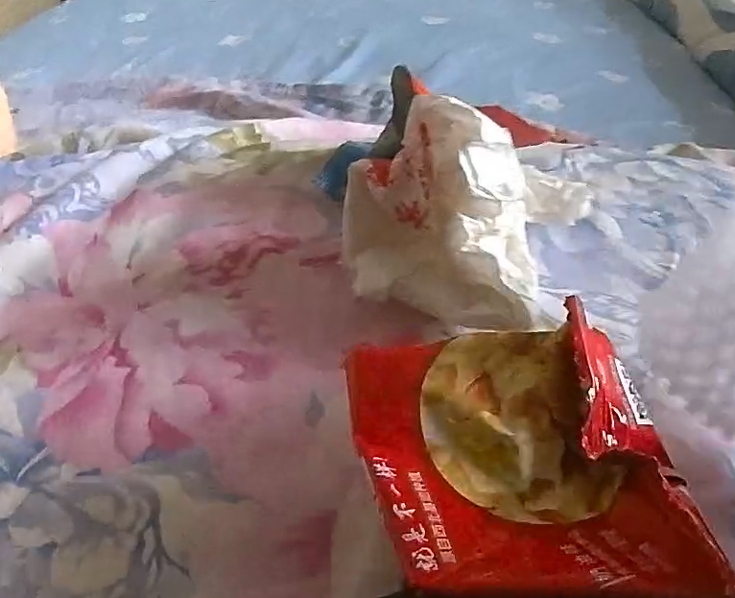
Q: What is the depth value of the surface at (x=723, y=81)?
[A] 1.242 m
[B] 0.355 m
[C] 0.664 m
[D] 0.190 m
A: [C] 0.664 m
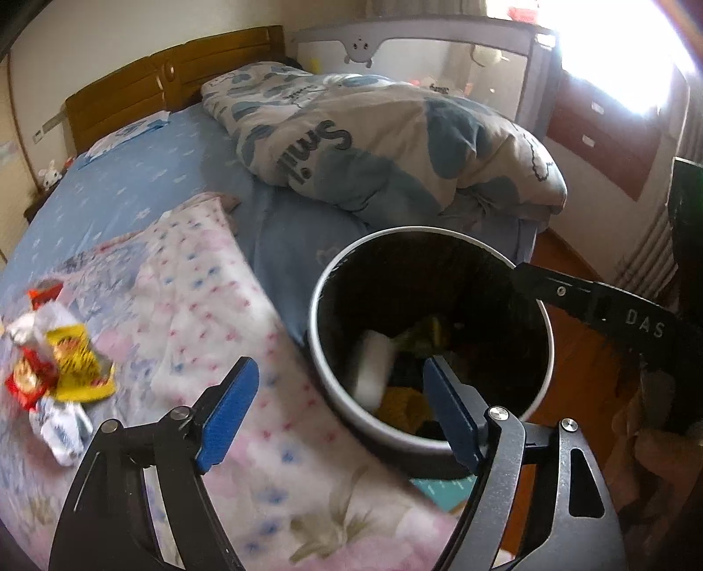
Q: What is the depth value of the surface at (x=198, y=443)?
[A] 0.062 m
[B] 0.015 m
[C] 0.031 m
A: [A] 0.062 m
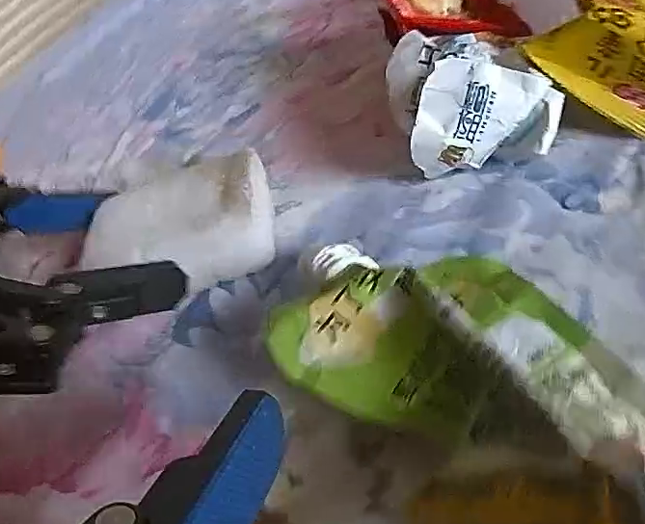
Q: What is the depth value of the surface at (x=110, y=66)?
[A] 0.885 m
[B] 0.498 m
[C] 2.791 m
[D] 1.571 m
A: [B] 0.498 m
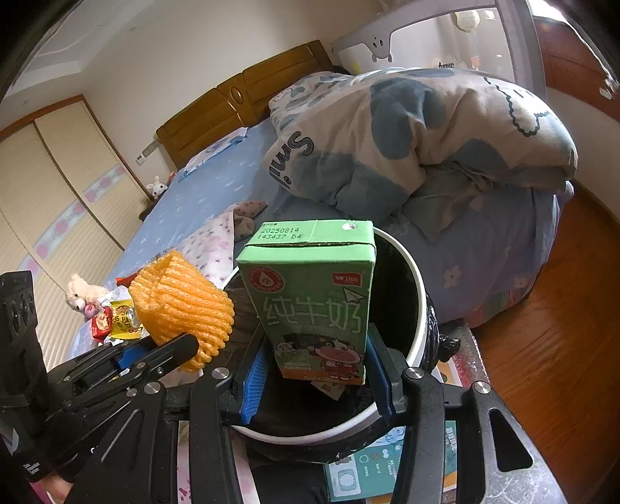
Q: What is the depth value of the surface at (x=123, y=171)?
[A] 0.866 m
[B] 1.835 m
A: [B] 1.835 m
